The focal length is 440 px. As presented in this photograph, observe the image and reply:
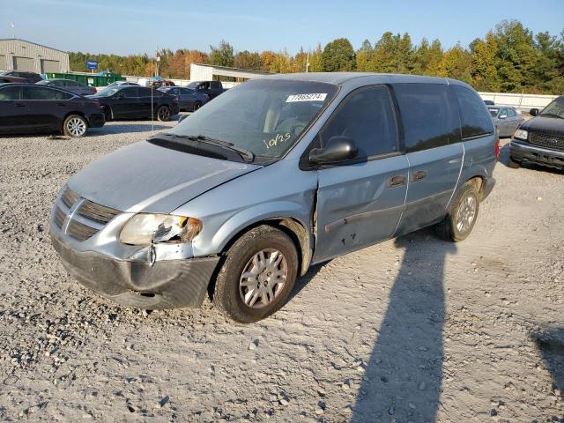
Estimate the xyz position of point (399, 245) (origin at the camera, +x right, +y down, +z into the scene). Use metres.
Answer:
(1.40, 0.41, 5.24)

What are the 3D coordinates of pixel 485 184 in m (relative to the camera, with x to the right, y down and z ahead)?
(2.61, -0.35, 5.64)

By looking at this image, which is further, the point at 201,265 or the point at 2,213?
the point at 2,213

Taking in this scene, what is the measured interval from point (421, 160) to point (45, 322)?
11.7 ft

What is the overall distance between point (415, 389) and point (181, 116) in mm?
4002

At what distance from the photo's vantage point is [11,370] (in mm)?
2725

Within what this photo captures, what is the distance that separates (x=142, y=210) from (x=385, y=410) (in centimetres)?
195

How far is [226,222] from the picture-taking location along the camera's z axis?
2.96 meters

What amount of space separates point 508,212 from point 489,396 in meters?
5.07

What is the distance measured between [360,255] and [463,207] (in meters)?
1.54

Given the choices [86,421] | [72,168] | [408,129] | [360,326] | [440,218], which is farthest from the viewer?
[72,168]

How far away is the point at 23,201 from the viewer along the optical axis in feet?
19.8

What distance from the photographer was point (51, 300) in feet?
11.6

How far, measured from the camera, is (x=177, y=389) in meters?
2.66

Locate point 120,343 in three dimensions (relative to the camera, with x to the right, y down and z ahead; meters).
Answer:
(-1.13, 0.92, 3.07)

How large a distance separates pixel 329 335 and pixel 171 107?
55.3 feet

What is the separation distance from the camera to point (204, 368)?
2.87 meters

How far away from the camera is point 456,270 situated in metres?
4.67

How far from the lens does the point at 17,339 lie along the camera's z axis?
9.91 feet

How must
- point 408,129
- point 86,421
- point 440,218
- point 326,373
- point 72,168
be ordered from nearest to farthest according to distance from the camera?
1. point 86,421
2. point 326,373
3. point 408,129
4. point 440,218
5. point 72,168

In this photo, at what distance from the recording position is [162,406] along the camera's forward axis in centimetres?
252

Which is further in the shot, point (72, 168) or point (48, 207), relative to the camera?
point (72, 168)

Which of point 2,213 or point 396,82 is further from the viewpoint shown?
point 2,213
